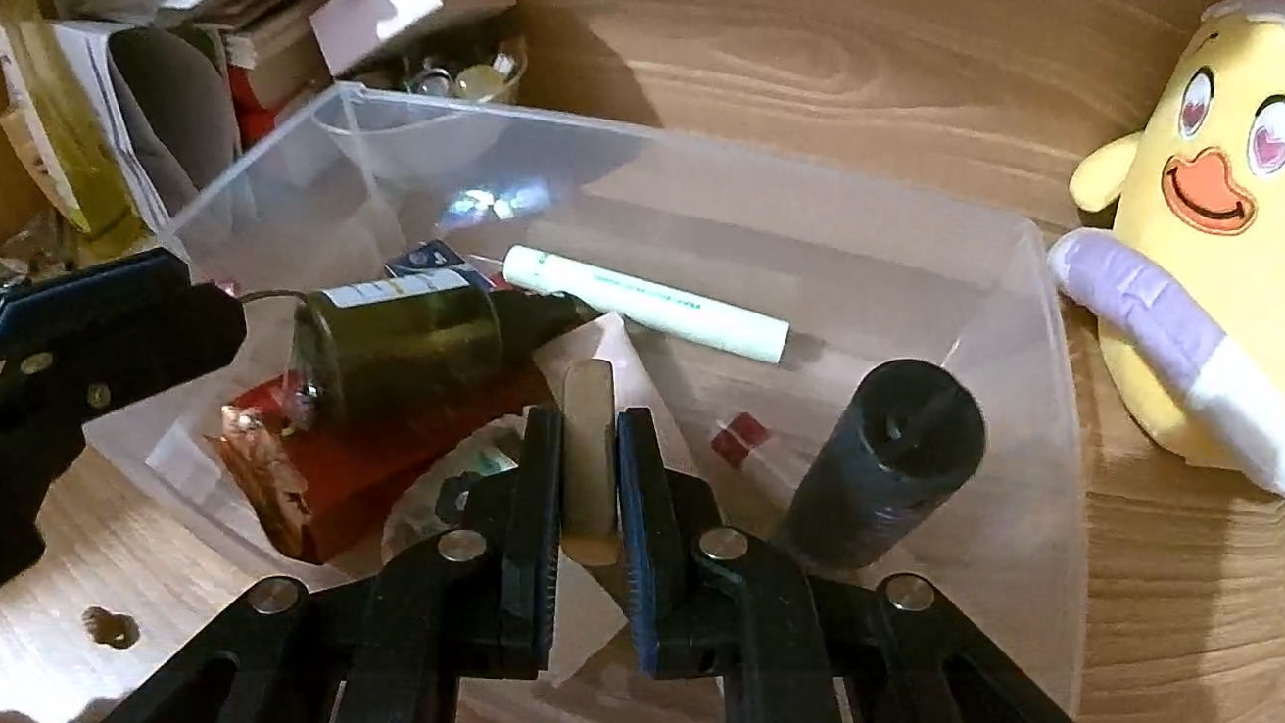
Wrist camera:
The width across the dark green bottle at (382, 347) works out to 3.8 centimeters.
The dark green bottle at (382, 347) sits 15.6 centimeters from the camera.
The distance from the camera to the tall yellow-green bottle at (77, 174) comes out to 24.9 centimeters.
